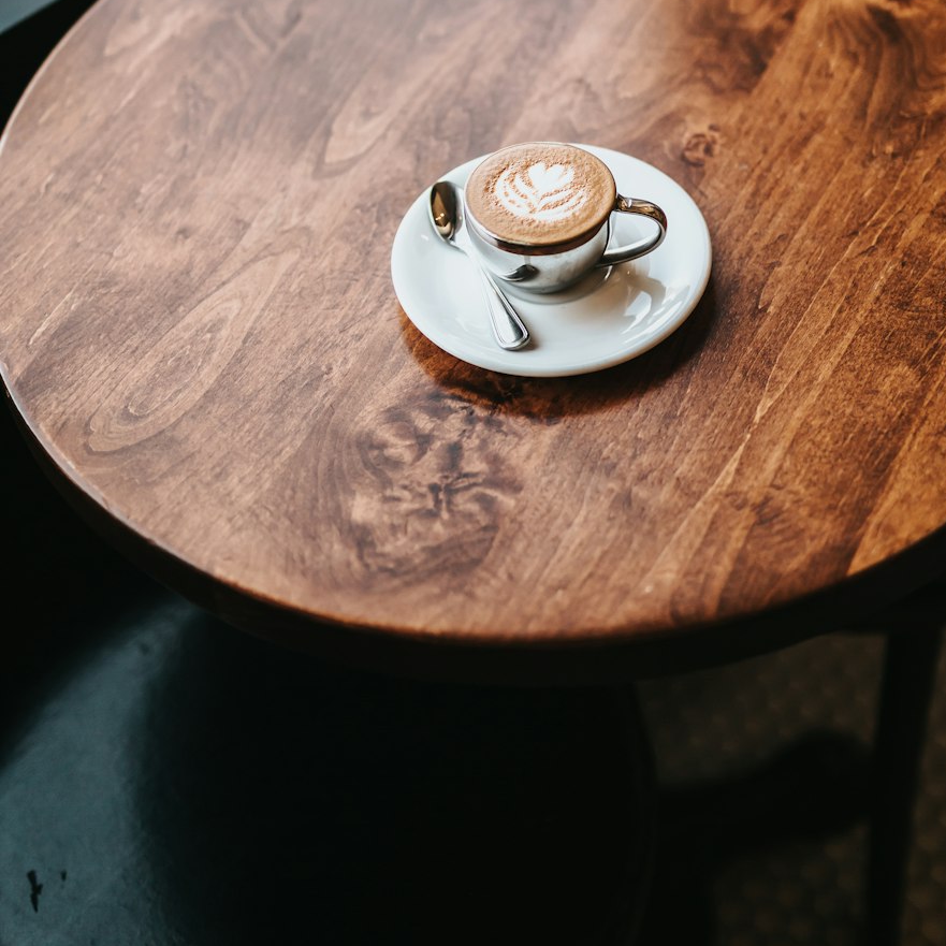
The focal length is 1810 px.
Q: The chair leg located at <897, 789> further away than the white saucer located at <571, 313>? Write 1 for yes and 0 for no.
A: 1
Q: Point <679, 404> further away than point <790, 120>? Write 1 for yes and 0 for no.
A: 0
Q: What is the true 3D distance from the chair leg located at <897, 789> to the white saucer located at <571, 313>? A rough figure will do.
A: 47cm
